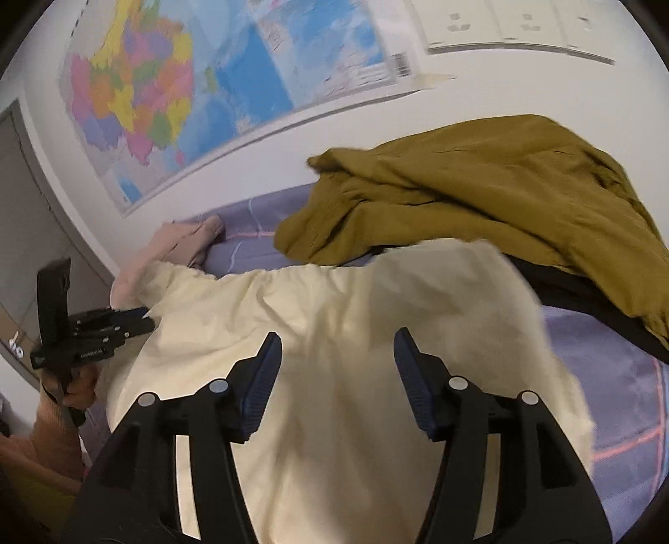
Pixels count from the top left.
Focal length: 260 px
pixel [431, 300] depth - 14 centimeters
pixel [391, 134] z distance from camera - 27 centimeters
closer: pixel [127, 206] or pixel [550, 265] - Pixel [550, 265]
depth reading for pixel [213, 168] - 39 centimeters
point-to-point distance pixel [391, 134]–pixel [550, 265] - 23 centimeters
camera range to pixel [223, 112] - 30 centimeters
